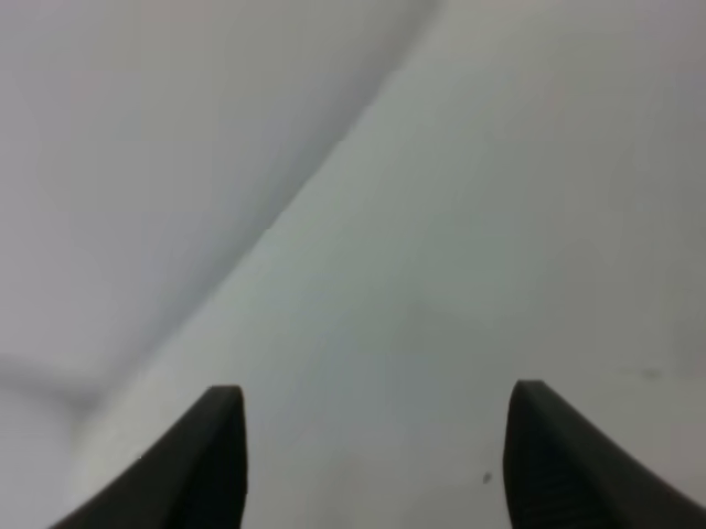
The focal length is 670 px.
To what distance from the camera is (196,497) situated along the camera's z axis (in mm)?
103

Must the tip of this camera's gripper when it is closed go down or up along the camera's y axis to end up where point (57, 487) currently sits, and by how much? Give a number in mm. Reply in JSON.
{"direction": "down", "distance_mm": 129}

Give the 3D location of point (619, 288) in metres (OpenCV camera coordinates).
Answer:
(0.095, 0.007, 0.245)

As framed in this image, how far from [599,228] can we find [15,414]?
43.6cm

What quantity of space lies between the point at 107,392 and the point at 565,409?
18.64 inches

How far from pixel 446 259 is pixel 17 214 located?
274 millimetres

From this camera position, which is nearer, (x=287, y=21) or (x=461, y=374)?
(x=461, y=374)

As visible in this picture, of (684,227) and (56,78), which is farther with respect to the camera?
(56,78)

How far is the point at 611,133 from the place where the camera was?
0.295 m

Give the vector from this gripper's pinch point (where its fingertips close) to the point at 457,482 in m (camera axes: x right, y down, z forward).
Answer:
(0.034, 0.051, 0.133)

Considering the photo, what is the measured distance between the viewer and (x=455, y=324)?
30.9 centimetres

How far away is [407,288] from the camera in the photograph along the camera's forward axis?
1.168 feet

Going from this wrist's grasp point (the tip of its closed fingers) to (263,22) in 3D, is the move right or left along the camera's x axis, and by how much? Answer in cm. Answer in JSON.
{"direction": "left", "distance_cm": 6.0}

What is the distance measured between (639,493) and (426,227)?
0.964 feet

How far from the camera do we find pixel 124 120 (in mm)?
408

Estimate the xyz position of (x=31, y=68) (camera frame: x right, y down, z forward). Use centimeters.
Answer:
(-18.4, -11.2, 37.9)

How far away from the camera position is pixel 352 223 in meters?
0.448

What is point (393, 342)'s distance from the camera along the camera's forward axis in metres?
0.340

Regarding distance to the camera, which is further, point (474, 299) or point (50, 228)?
point (50, 228)

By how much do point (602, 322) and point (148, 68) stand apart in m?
0.293

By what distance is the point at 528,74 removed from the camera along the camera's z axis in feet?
1.238

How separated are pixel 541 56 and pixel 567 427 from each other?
317 millimetres

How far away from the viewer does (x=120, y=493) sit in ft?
0.282

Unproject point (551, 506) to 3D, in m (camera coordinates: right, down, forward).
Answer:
(0.031, 0.038, 0.109)

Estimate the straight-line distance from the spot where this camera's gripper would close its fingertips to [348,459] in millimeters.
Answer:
203
